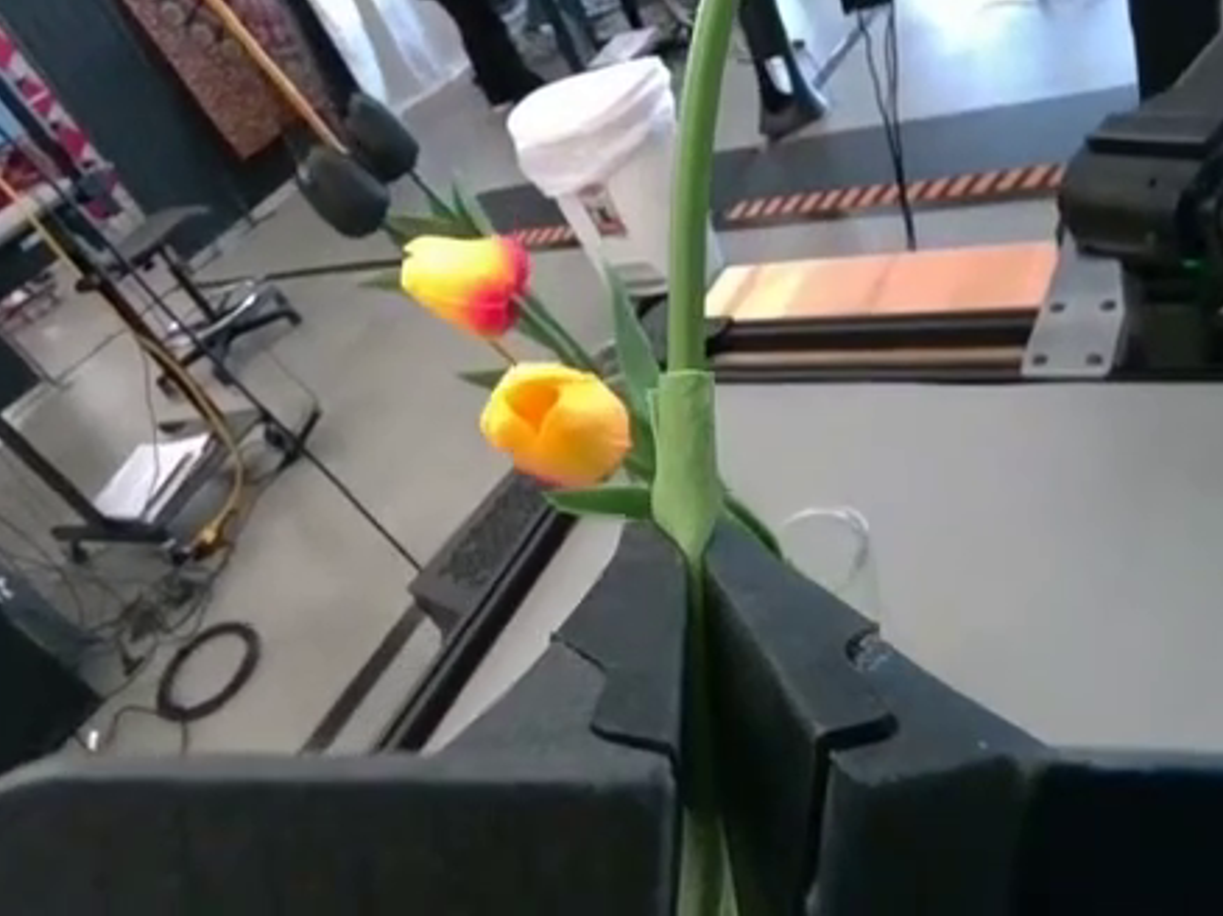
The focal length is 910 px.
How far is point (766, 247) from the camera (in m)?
2.579
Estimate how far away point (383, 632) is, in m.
1.998
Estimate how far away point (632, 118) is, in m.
2.256
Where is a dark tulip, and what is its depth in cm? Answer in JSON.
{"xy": [383, 143], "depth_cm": 44.5}
